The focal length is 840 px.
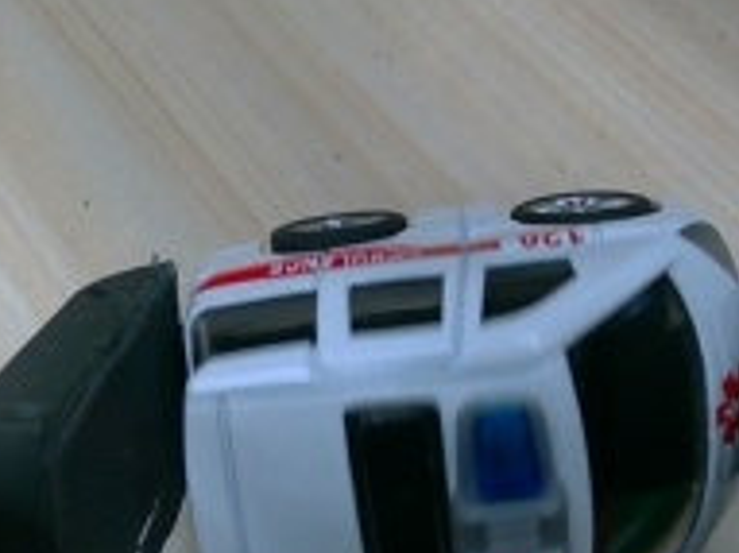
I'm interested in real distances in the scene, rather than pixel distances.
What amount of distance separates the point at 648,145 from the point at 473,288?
0.248ft

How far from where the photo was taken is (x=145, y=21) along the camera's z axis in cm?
15.0

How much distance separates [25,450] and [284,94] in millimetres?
91

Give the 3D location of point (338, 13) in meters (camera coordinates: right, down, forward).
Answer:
(-0.005, -0.047, 0.149)

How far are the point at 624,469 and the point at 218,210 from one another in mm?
80

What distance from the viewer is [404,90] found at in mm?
142

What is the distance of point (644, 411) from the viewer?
0.074 m

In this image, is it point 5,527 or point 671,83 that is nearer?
point 5,527

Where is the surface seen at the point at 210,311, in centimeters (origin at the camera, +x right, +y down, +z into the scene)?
(-1.4, 0.3, 7.8)

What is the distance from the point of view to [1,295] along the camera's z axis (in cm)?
12.9

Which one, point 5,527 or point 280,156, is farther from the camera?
point 280,156

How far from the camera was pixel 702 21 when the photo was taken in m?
0.146

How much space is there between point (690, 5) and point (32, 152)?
0.382 feet

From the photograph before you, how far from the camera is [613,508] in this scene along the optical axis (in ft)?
0.247

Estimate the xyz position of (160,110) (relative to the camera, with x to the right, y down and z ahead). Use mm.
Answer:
(-35, -28, 142)

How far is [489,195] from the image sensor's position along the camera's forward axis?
0.134m

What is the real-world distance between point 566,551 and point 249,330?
0.109 ft

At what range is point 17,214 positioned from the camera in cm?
13.5

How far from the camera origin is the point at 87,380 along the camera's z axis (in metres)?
0.071

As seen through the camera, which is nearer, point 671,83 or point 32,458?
point 32,458

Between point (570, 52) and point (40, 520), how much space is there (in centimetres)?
11.5
